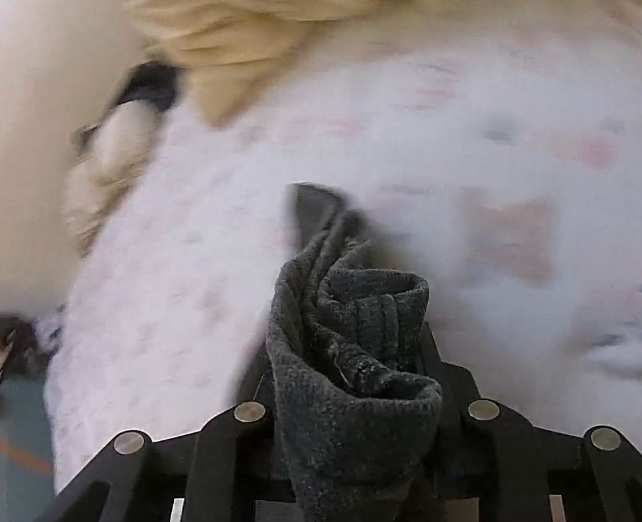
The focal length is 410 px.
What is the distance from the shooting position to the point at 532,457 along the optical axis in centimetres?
6.3

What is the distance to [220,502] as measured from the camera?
61 millimetres

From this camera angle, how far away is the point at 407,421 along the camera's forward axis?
2.95 inches

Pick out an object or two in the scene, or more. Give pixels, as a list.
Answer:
- pants (355, 374)
- sheet (579, 190)

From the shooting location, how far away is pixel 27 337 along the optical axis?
1.15 m

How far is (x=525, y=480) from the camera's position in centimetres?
5.8

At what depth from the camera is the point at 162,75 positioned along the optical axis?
1167 millimetres

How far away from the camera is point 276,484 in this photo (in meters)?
0.07
